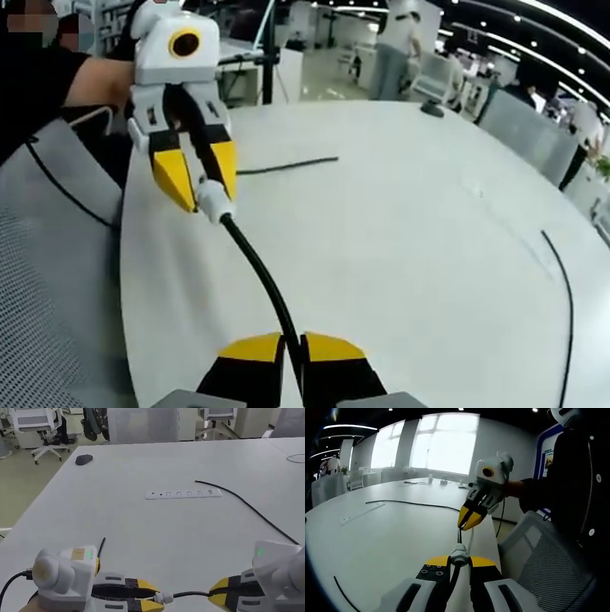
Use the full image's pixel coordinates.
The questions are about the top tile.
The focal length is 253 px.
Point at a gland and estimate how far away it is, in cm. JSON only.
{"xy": [210, 203], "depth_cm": 16.4}
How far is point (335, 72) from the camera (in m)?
4.189
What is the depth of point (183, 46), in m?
0.169
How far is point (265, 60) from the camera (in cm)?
68.6
